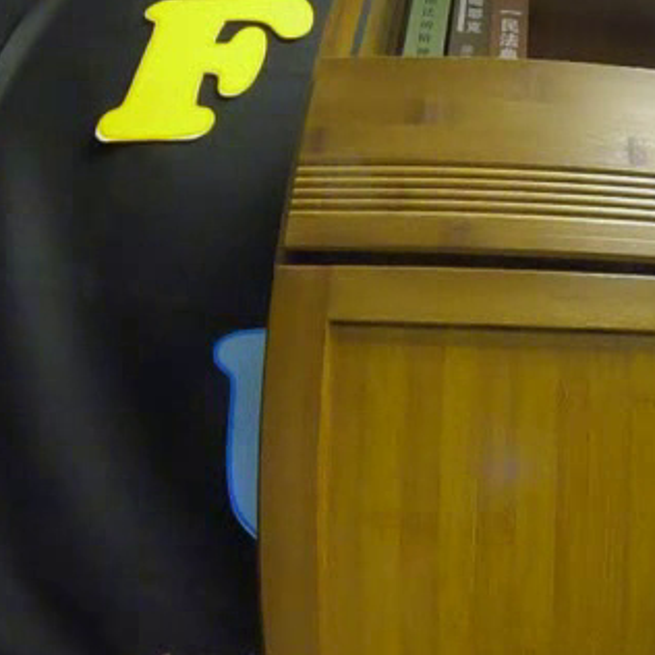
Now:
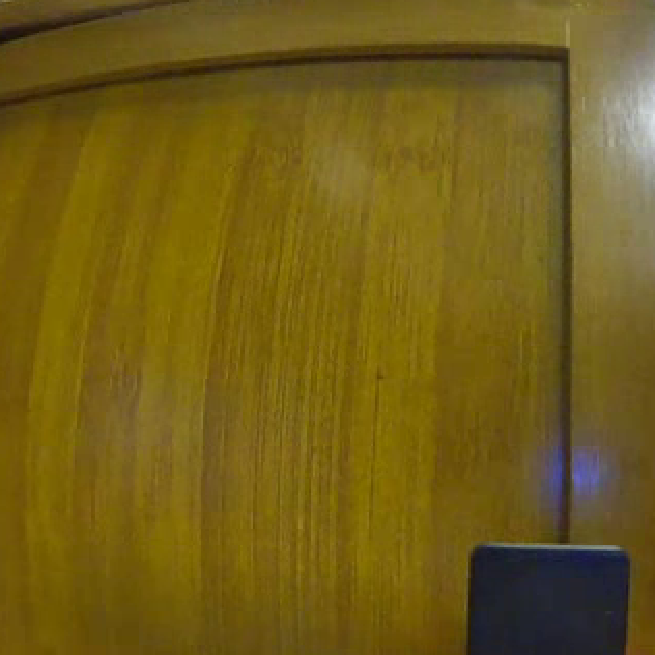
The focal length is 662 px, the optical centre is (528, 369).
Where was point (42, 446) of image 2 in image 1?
[444, 546]
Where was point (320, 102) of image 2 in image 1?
[598, 345]
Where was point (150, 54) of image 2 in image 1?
[473, 297]
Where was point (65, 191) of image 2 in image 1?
[433, 391]
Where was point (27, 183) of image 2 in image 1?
[398, 381]
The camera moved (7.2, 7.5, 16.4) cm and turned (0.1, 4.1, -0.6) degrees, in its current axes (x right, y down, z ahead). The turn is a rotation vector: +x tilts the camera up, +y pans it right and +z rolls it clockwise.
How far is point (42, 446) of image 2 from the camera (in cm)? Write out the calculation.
In image 1: (444, 546)
Lens distortion: too large to triangulate
Depth: about 15.1 cm
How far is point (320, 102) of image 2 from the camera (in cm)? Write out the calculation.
In image 1: (598, 345)
Lens distortion: too large to triangulate
Depth: about 17.3 cm
